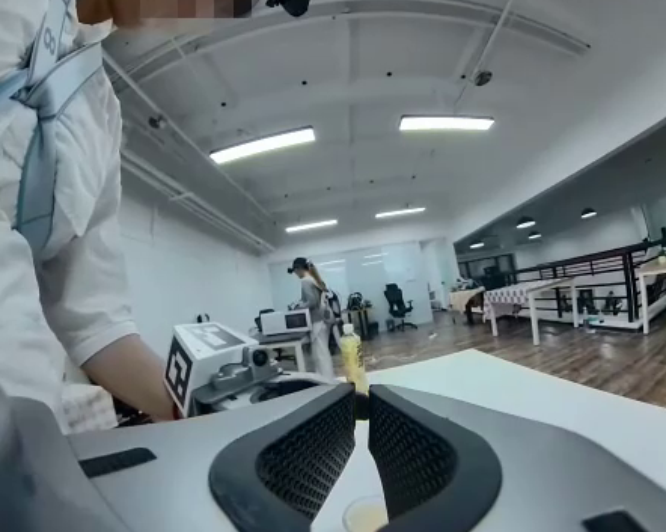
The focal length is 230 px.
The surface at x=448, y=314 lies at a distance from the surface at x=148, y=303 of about 5.88 meters.
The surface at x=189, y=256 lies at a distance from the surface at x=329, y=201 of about 3.36 meters.
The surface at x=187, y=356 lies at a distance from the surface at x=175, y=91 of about 3.29 meters.
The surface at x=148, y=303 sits 2.39 meters from the camera.
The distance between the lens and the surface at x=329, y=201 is 5.45 meters.
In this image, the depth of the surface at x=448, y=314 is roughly 5.18 meters.
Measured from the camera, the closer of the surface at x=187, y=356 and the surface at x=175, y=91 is the surface at x=187, y=356.
